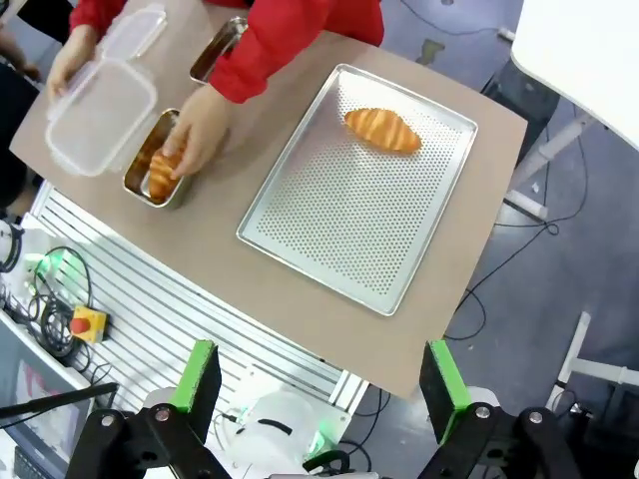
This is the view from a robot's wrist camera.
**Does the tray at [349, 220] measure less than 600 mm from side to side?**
yes

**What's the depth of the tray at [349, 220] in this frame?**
0.628 m

